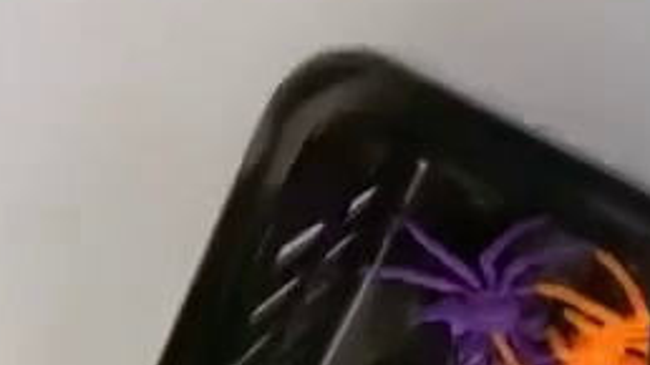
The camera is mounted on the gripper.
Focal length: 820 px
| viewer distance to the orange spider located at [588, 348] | 5 inches |
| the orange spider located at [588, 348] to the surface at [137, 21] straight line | 3 inches |
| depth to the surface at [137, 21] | 5 inches |
